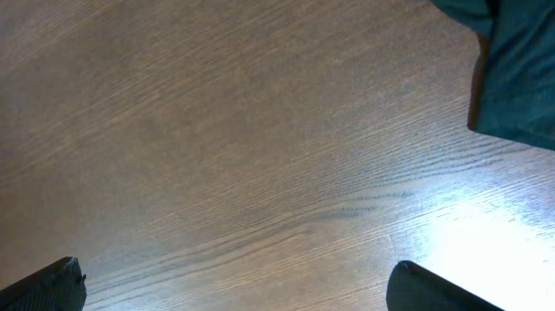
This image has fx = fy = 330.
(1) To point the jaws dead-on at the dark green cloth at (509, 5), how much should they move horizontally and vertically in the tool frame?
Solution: 20.2 cm right, then 7.3 cm up
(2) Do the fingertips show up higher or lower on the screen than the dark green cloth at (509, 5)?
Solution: lower
